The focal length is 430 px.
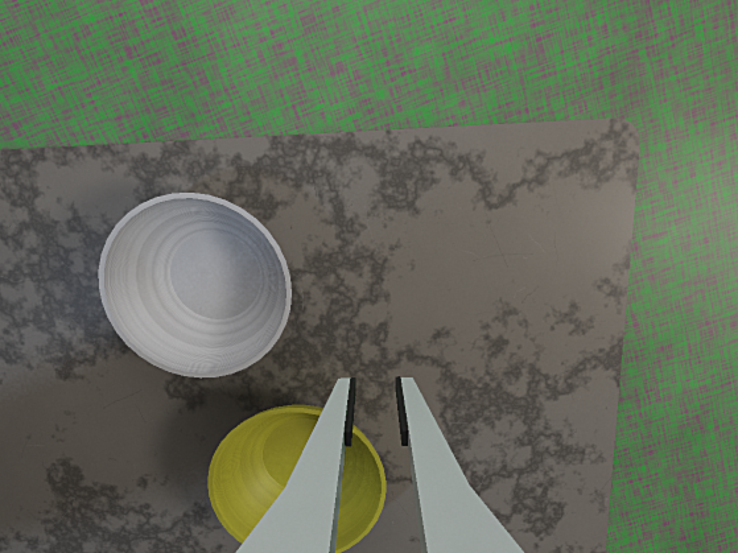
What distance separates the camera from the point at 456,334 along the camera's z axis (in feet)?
0.964

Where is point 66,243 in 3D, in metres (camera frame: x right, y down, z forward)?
(-0.194, -0.021, 0.280)

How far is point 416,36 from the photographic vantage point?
0.832 feet

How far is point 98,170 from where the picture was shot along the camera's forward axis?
26.9cm

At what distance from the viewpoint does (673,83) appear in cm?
25.9

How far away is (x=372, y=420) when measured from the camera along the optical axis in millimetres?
308

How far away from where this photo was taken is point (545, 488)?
32.2 centimetres

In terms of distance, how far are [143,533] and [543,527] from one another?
1.003 feet

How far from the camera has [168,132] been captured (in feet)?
0.873

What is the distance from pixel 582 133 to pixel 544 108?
29 mm

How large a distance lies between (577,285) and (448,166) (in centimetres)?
11.8

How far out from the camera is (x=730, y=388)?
0.305 meters

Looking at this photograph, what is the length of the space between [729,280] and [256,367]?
0.327 m

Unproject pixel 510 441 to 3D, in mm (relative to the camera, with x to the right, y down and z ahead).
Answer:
(103, 120, 312)

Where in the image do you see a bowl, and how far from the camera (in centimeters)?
(269, 465), 31.2 centimeters
